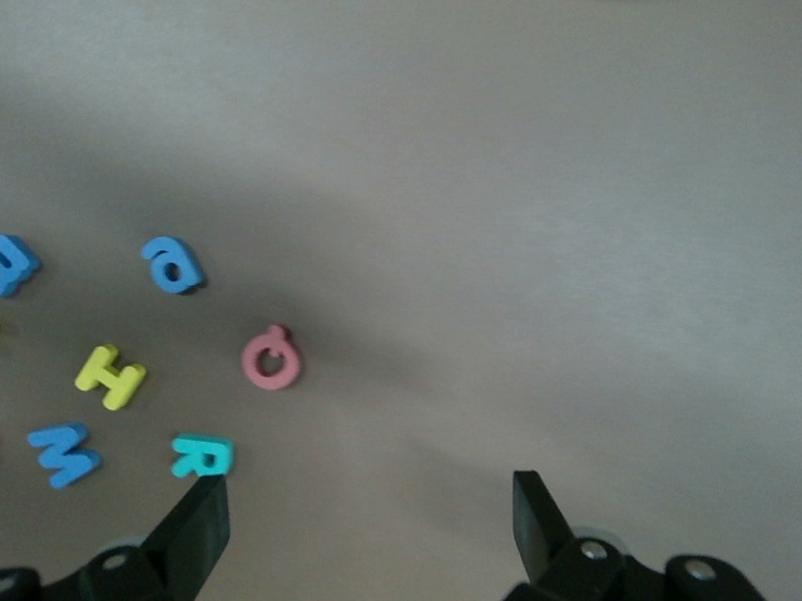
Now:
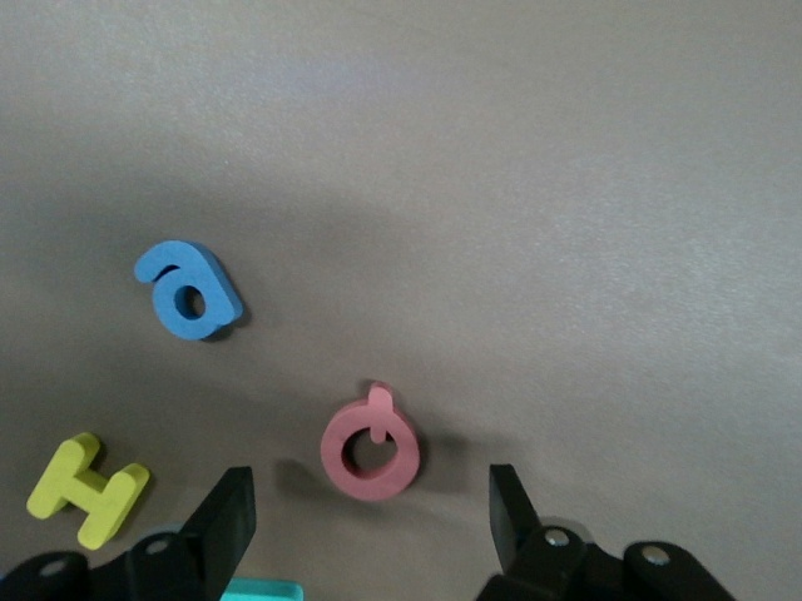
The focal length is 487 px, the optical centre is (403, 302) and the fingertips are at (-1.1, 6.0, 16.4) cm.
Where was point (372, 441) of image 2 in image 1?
[271, 356]
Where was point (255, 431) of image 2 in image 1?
[206, 347]
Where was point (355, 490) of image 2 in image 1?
[261, 383]
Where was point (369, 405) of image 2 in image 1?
[270, 336]
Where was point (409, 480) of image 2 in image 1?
[293, 379]
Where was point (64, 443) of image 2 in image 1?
[97, 348]
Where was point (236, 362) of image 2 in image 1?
[197, 307]
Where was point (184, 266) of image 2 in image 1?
[170, 251]
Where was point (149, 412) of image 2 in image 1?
[147, 333]
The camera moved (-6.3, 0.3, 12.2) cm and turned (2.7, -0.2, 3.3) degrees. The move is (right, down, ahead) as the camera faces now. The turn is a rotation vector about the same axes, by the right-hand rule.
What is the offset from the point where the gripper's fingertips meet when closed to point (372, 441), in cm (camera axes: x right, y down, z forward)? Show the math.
In image 1: (271, 356)
Lens distortion: small
With the camera's turn undone = (271, 356) rotated by (-2.7, 0.2, -3.3) degrees = (276, 387)
Disparity in x = 276 - 372 = -96 px
Pixels from centre = 276 - 403 = -127 px
Depth = (focal length · move right - pixels from centre · move ahead) / disparity = (487 · (-6.3) - (-127) · 12.2) / (-96) = (-3068.1 - (-1549.4)) / (-96) = -1518.7 / (-96) = 15.8 cm
Right of the camera = (x - centre x) · depth / focal length = (372 - 403) · 15.8 / 487 = -1.0 cm
Down from the camera = (y - centre y) · depth / focal length = (441 - 302) · 15.8 / 487 = 4.5 cm
From the fingertips = (right, down, depth) - fingertips = (-1.0, 4.5, 15.8) - (-1.1, 6.0, 16.4) = (0.1, -1.5, -0.6) cm
Between the fingers? maybe
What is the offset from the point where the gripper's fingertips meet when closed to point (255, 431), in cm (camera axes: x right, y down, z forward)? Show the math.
In image 1: (206, 347)
Lens distortion: small
With the camera's turn undone = (206, 347) rotated by (-2.7, 0.2, -3.3) degrees = (210, 381)
Disparity in y = 381 - 431 = -50 px
Pixels from centre = 381 - 302 = 79 px
Depth = (focal length · move down - pixels from centre · move ahead) / disparity = (487 · 0.3 - 79 · 12.2) / (-50) = (146.1 - 963.8) / (-50) = -817.7 / (-50) = 16.4 cm
Right of the camera = (x - centre x) · depth / focal length = (255 - 403) · 16.4 / 487 = -5.0 cm
Down from the camera = (y - centre y) · depth / focal length = (431 - 302) · 16.4 / 487 = 4.3 cm
From the fingertips = (right, down, depth) - fingertips = (-5.0, 4.3, 16.4) - (-1.1, 6.0, 16.4) = (-3.9, -1.7, 0.0) cm
Between the fingers? maybe
